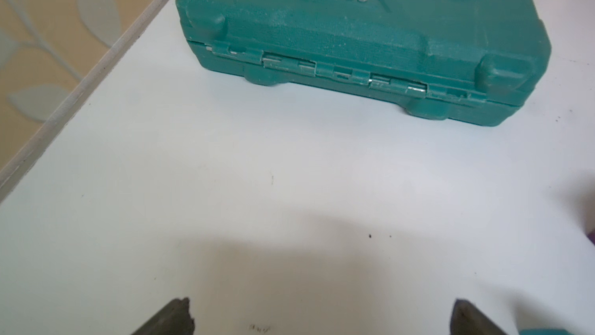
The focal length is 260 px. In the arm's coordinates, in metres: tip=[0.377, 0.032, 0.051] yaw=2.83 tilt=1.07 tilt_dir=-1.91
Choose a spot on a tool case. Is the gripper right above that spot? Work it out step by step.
Tool case: pixel (352, 21)
Spot straight below the gripper: (317, 324)
Error right in the image ≈ 0.018 m
Error up in the image ≈ 0.146 m
Image right, in the arm's axes = (cos(yaw), sin(yaw)) = (cos(2.83), sin(2.83)) = (-0.952, 0.307)
Image up, in the arm's axes = (-sin(yaw), cos(yaw)) = (-0.307, -0.952)
Move = error right × image right + error up × image up = 0.018 × (-0.952, 0.307) + 0.146 × (-0.307, -0.952) = (-0.062, -0.133) m
Goal = tip + move = (0.377, 0.032) + (-0.062, -0.133) = (0.315, -0.101) m
Length of the move = √((-0.062)² + (-0.133)²) = 0.147 m
Lined up (within 0.02 m)? 0.147 ≥ 0.02, so no
